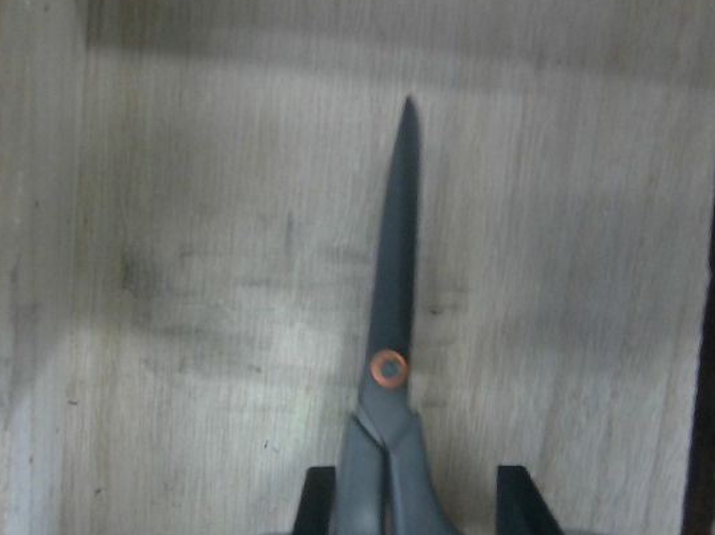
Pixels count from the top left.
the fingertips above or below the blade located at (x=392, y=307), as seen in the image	below
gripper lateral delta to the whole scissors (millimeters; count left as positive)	8
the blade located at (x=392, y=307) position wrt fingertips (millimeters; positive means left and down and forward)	(5, -46, 39)
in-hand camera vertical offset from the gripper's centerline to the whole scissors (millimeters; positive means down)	-11
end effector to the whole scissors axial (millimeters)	16
